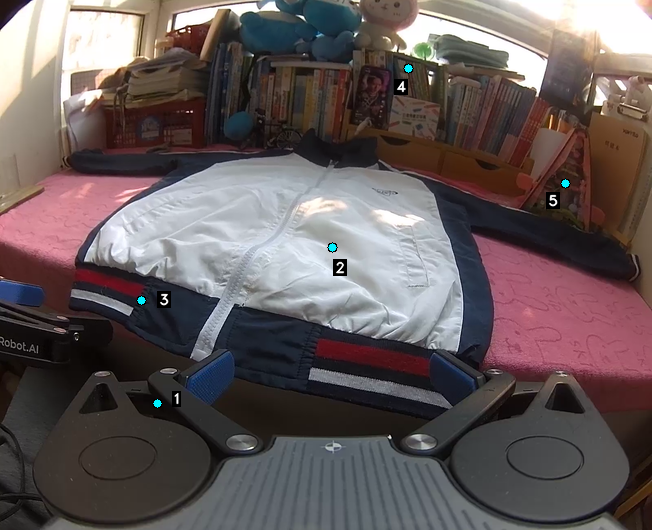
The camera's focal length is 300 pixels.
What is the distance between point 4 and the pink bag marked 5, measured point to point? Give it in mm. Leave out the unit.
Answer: 464
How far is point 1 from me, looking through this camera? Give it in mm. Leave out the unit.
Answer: 75
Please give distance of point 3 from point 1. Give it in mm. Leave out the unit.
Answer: 170
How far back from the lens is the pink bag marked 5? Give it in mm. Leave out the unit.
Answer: 475
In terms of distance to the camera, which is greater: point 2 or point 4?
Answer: point 4
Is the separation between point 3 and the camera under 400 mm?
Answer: Yes.
